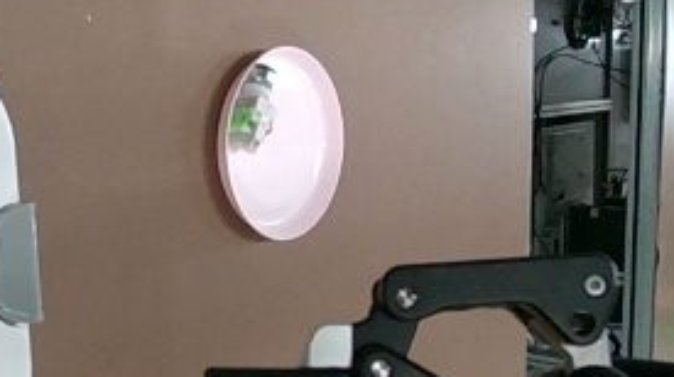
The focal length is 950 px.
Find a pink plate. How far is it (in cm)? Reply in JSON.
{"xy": [280, 187], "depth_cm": 90.2}
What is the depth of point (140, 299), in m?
0.79
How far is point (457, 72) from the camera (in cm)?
118.5
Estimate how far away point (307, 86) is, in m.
0.91
